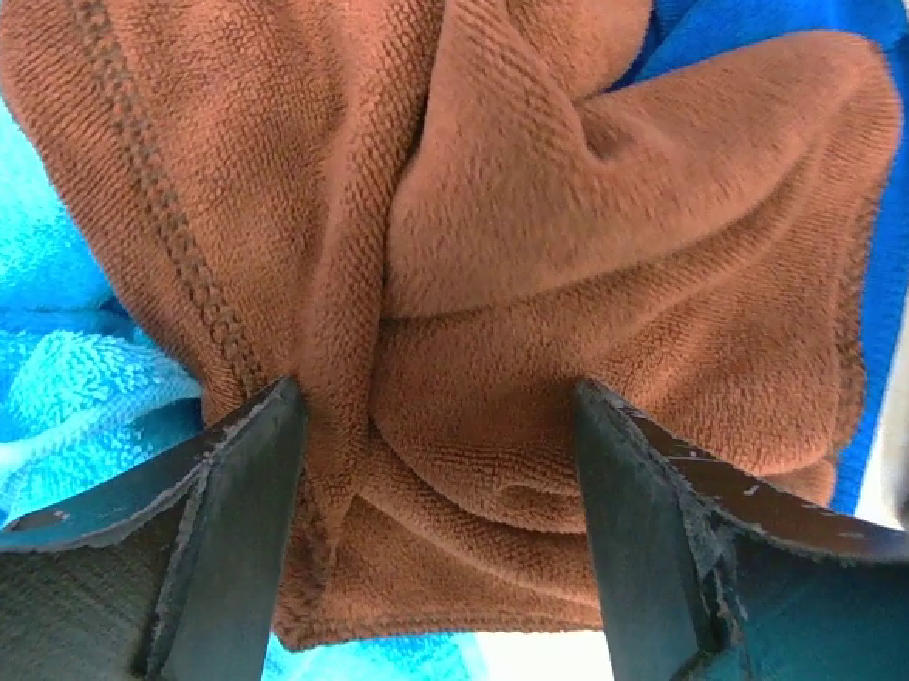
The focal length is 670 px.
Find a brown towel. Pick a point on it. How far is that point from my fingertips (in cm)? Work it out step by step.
Where the fingertips would meet: pixel (435, 397), depth: about 14.9 cm
Brown towel: pixel (432, 229), depth: about 11.7 cm
Ahead = object depth - fingertip depth = 11.7 - 14.9 = -3.2 cm
Right of the fingertips: about -0.1 cm
Down from the fingertips: about -3.3 cm
Straight-line distance = sqrt(ahead^2 + right^2 + down^2) = sqrt((-3.2)^2 + (-0.1)^2 + (-3.3)^2) = 4.6 cm
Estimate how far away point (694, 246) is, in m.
0.126
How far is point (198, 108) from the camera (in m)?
0.120
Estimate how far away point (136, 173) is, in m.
0.121
